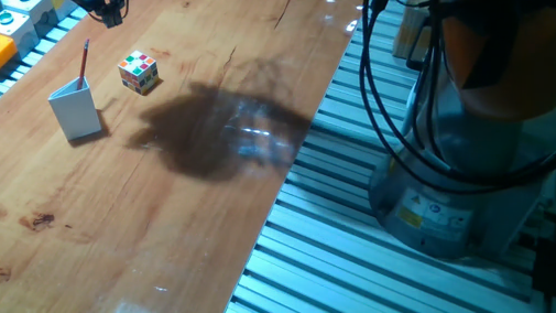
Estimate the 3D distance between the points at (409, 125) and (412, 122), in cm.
0.6
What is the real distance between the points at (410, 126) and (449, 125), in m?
0.057
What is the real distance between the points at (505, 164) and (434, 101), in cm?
11.8
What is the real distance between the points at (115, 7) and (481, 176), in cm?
57.9
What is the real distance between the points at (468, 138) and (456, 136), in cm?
1.5
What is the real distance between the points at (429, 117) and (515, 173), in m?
0.129
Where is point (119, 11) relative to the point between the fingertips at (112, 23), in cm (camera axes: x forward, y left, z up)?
-1.7, -1.4, 1.6
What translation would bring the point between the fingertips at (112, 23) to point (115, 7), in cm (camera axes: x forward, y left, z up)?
-3.1, -1.0, 2.0
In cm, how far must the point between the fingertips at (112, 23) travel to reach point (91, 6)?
6.1
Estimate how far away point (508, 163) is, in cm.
65.5
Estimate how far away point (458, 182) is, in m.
0.669
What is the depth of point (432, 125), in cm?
68.4
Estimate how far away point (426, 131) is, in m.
0.688
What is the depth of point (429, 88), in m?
0.701
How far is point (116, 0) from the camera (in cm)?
78.8
